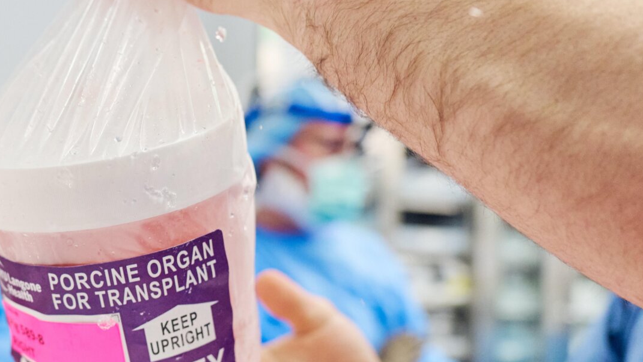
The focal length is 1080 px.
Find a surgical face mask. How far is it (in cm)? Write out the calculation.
Pixel: (338, 189)
Edges: (327, 221), (348, 156)
Apparent size = sqrt((348 - 327)^2 + (221 - 156)^2) = 68 px
Actual size: about 11.6 cm
Depth = focal length * actual size / apparent size = 1080 * 11.6 / 68 = 184.2 cm
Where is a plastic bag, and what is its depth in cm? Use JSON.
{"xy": [122, 229], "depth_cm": 57.5}
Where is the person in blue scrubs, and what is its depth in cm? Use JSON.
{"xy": [347, 250], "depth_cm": 177.2}
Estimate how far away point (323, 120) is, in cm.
167.7
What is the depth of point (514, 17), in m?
0.524
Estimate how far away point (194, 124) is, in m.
0.586
